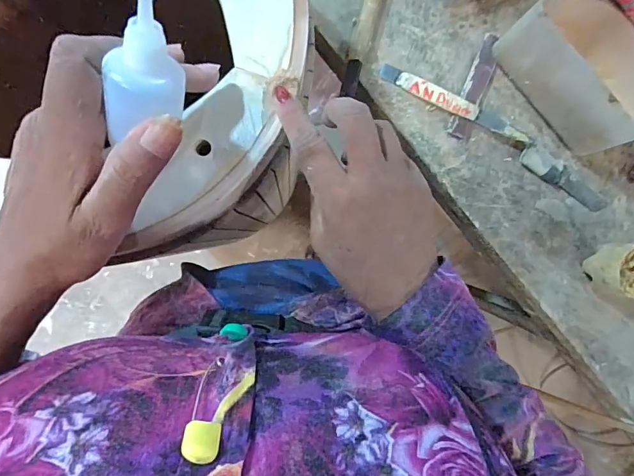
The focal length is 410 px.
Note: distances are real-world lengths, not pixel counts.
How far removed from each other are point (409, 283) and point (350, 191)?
0.067 metres

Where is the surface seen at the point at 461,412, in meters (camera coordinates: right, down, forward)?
(0.067, 0.081, 0.188)

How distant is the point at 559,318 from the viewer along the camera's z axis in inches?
16.70

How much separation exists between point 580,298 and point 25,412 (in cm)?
47.0

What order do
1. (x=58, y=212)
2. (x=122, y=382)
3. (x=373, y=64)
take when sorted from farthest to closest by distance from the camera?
(x=373, y=64) → (x=58, y=212) → (x=122, y=382)

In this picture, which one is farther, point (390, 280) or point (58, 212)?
point (390, 280)

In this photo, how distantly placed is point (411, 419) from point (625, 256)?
350 mm

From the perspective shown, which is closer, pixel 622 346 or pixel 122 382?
pixel 122 382

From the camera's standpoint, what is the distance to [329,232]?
244 mm

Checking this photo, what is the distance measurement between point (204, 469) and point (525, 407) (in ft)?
0.681

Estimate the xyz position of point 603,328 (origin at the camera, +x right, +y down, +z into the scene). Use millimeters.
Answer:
(313, 98, 431)

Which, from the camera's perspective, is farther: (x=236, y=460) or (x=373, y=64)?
(x=373, y=64)

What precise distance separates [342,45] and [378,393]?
1.136ft

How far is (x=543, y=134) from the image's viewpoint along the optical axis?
1.404 feet

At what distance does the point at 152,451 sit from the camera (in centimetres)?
15.4

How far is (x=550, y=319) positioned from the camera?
425 mm

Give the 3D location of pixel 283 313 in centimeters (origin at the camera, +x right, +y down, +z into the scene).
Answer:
(-2.2, 5.2, 28.6)

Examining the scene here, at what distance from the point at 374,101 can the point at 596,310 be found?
328 mm

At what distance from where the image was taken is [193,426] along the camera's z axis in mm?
158

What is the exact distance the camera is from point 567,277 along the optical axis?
0.426 m

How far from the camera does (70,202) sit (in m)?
0.201

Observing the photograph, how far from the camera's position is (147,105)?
0.196 m

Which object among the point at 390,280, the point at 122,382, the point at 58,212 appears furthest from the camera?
the point at 390,280
